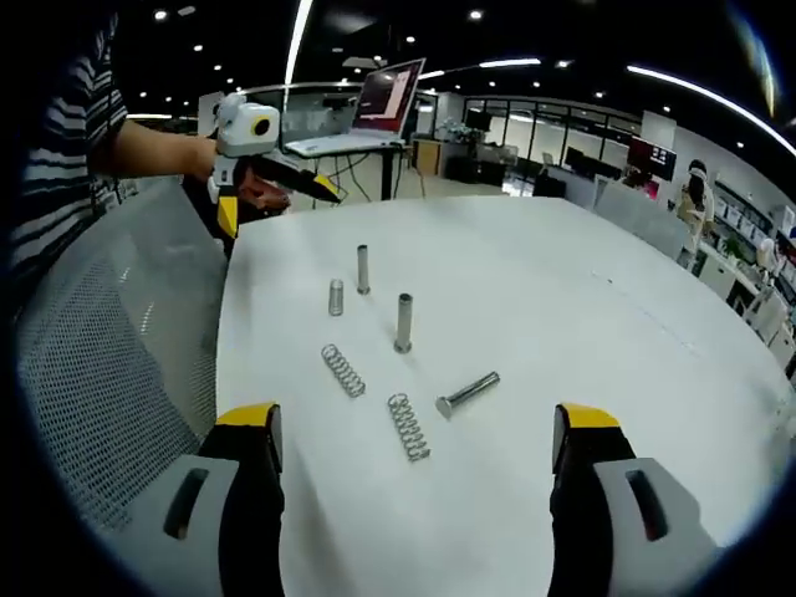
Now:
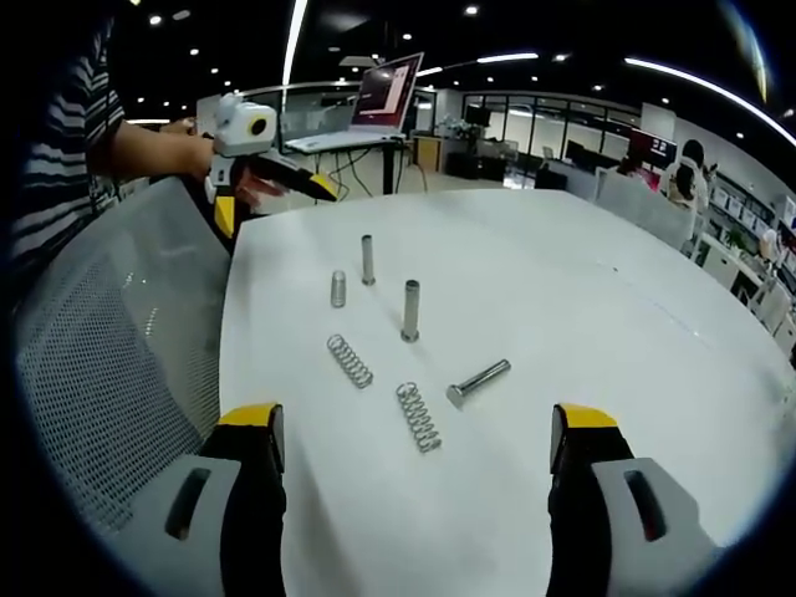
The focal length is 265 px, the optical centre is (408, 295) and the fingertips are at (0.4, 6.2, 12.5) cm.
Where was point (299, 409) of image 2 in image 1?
[295, 417]
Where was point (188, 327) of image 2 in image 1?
[186, 328]
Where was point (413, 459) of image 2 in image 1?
[403, 468]
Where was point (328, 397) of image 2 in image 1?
[323, 405]
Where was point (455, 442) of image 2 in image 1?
[444, 452]
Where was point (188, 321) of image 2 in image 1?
[186, 322]
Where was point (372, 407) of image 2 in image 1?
[364, 416]
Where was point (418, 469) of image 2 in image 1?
[409, 477]
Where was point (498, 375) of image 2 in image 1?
[487, 387]
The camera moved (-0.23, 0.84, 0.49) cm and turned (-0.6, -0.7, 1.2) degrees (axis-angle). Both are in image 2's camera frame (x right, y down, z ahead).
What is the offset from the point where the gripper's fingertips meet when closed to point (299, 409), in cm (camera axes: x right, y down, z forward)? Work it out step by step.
Match in image 1: (295, 417)
Lens distortion: too large to triangulate
Depth ≈ 17.0 cm
Right of the camera ≈ -8.0 cm
Down from the camera ≈ 8.4 cm
From the fingertips = (right, down, depth) − fingertips = (-8.0, 8.4, 17.0) − (0.4, 6.2, 12.5) = (-8.4, 2.2, 4.5) cm
Is that point where the fingertips would close? no
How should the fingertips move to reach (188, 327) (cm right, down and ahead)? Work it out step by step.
Match in image 1: (186, 328)
Lens distortion: too large to triangulate
Depth ≈ 21.2 cm
Right of the camera ≈ -23.9 cm
Down from the camera ≈ 3.5 cm
From the fingertips = (right, down, depth) − fingertips = (-23.9, 3.5, 21.2) − (0.4, 6.2, 12.5) = (-24.3, -2.7, 8.7) cm
Is that point where the fingertips would close? no
